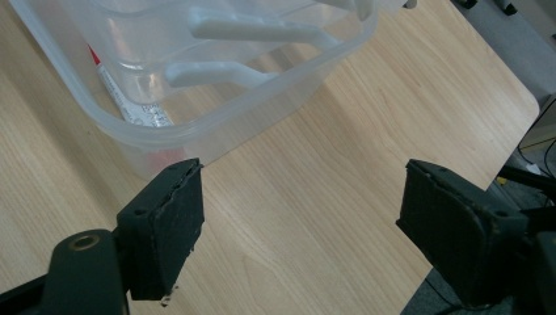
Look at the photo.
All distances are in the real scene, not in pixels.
How far are pixel x=552, y=96 and pixel x=138, y=206 from each other?
=> About 223.7 cm apart.
Which is closer to the camera if you compare pixel x=58, y=152 and the box at x=196, y=124?
=> That's the box at x=196, y=124.
